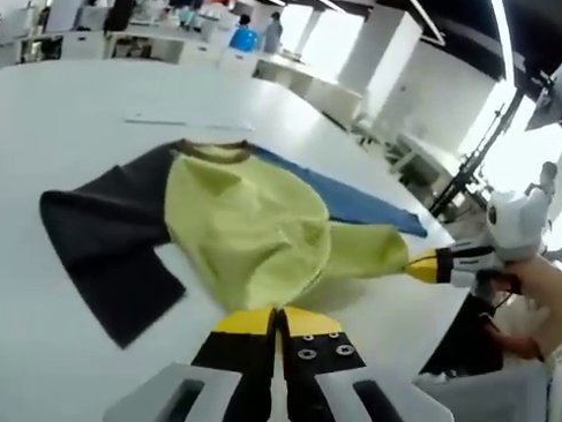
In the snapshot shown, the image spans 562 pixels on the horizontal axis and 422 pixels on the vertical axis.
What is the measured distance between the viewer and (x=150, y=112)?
0.439 meters

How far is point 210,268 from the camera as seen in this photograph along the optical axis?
243 millimetres

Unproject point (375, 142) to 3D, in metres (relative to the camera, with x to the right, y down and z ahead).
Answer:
(1.295, -0.929, 3.082)

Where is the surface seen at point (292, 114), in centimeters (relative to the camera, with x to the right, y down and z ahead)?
(3.9, -32.0, 77.3)

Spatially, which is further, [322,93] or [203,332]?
[322,93]

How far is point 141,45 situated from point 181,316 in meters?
4.870

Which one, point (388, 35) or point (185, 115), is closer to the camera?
point (185, 115)

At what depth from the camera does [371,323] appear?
0.268 m

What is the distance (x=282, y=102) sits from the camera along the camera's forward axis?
85.7 cm

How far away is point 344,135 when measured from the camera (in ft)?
2.749

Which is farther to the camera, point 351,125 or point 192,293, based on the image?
point 351,125

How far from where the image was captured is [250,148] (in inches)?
18.18

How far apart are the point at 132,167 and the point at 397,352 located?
0.435 meters

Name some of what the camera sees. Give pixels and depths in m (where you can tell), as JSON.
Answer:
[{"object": "white round table", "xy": [0, 164]}, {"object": "black sleeve", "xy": [110, 250], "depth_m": 0.199}, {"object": "blue sleeve", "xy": [358, 204], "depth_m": 0.474}]

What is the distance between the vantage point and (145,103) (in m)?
0.465

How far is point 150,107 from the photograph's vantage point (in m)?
0.457

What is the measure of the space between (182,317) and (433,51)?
5.121 m

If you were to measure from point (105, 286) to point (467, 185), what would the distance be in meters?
1.024
